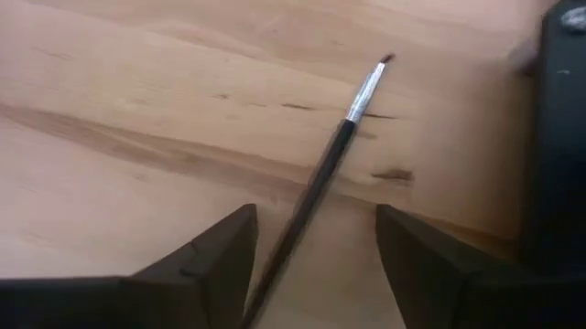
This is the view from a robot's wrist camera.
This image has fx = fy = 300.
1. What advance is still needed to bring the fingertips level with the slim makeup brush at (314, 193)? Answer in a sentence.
I'd say 0.9 cm.
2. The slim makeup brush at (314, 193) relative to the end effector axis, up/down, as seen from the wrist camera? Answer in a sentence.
Moving 0.5 cm up aligns it.
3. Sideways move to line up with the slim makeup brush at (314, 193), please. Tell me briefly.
About 0.1 cm left, I think.
